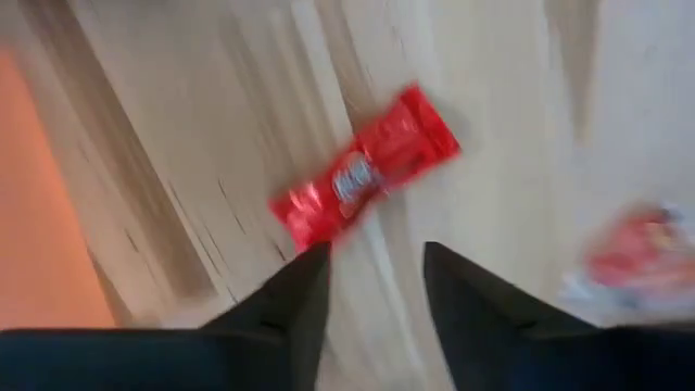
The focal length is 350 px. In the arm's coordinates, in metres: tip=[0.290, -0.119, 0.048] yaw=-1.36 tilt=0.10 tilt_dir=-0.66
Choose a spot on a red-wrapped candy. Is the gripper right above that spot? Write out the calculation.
Red-wrapped candy: at (364, 178)
Where the gripper would land: (363, 207)
Gap right in the picture ≈ 0.001 m
Gap up in the picture ≈ 0.014 m
Picture right, in the arm's axes = (cos(yaw), sin(yaw)) = (cos(-1.36), sin(-1.36)) = (0.209, -0.978)
Picture up, in the arm's axes = (-sin(yaw), cos(yaw)) = (0.978, 0.209)
Move = gap right × picture right + gap up × picture up = 0.001 × (0.209, -0.978) + 0.014 × (0.978, 0.209) = (0.014, 0.002) m
Target = tip + move = (0.290, -0.119) + (0.014, 0.002) = (0.304, -0.117) m
Length of the move = √(0.014² + 0.002²) = 0.014 m
Lined up (within 0.02 m)? 0.014 < 0.02, so yes
